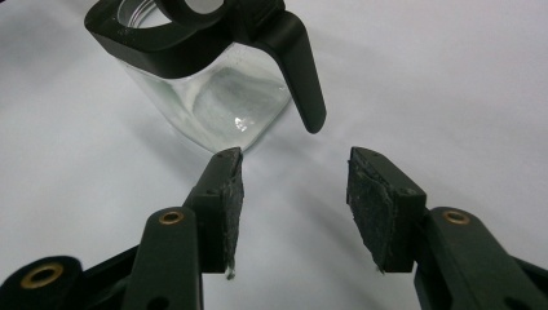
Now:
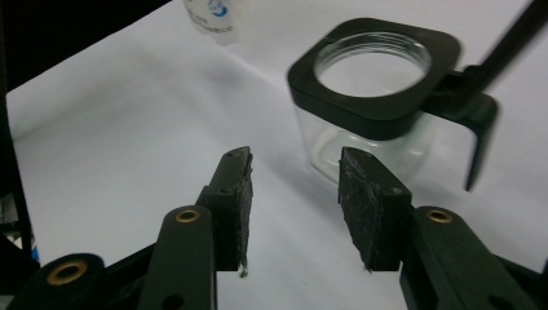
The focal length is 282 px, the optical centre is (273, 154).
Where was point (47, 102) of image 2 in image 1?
out of view
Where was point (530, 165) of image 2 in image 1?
[392, 102]
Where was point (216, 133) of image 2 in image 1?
[89, 107]
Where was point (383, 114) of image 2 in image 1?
[165, 47]
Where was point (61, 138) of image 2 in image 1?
out of view
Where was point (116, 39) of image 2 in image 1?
out of view
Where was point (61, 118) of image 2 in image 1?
out of view
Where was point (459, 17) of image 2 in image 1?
out of view
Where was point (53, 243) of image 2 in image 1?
out of view
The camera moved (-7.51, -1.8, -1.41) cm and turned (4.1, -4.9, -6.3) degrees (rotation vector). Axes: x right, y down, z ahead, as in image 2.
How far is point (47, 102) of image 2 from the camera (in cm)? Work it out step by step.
In image 1: out of view, so can't triangulate
Estimated depth ≈ 36.6 cm
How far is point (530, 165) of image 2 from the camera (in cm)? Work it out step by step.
In image 1: (392, 102)
Lens distortion: small
With the camera's turn undone = (392, 102) rotated by (-4.1, 4.9, 6.3) degrees = (424, 136)
Shift in x = 424 - 530 = -106 px
Pixels from centre = 424 - 273 = 151 px
Depth = (focal length * move right - pixels from centre * move ahead) / shift = (282 * (-7.51) - 151 * (-1.41)) / (-106) = (-2117.82 - (-212.91)) / (-106) = -1904.91 / (-106) = 18.0 cm
